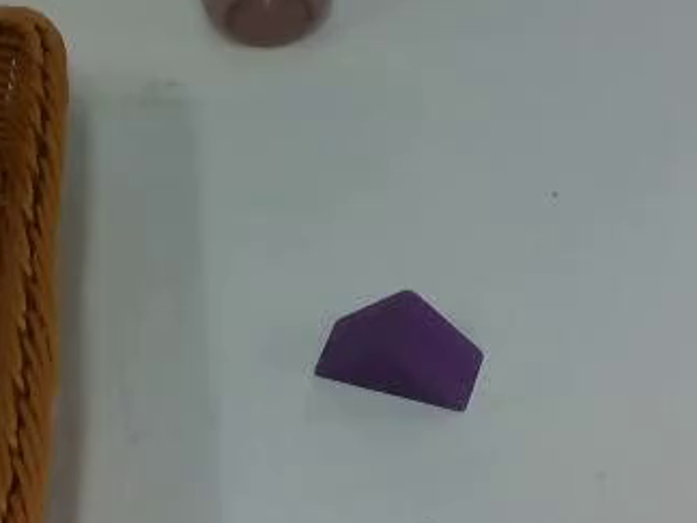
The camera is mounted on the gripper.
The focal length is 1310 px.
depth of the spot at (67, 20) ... 65.4 cm
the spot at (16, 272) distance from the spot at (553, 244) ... 21.5 cm
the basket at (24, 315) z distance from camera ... 44.1 cm
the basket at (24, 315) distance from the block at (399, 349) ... 13.1 cm
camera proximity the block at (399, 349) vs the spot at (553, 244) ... the block at (399, 349)
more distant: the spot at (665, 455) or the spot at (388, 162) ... the spot at (388, 162)
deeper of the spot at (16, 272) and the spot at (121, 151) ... the spot at (121, 151)
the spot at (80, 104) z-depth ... 60.8 cm
